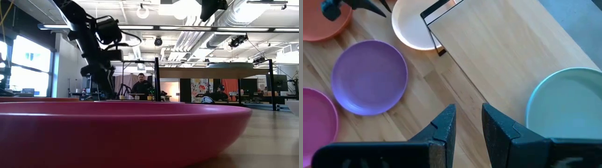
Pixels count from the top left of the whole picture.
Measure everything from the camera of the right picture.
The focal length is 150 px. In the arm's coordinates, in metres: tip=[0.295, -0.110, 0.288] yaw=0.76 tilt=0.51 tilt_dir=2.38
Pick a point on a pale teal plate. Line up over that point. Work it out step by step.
Pale teal plate: at (564, 102)
Spot straight below the gripper: (462, 107)
Error right in the picture ~ 0.177 m
Error up in the picture ~ 0.009 m
Picture right, in the arm's axes = (cos(yaw), sin(yaw)) = (cos(0.76), sin(0.76)) = (0.725, 0.689)
Picture up, in the arm's axes = (-sin(yaw), cos(yaw)) = (-0.689, 0.725)
Move = error right * picture right + error up * picture up = 0.177 * (0.725, 0.689) + 0.009 * (-0.689, 0.725) = (0.122, 0.128) m
Goal = tip + move = (0.295, -0.110) + (0.122, 0.128) = (0.417, 0.018) m
Distance to move = sqrt(0.122**2 + 0.128**2) = 0.177 m
Lined up to begin with (within 0.02 m)? 0.177 >= 0.02, so no
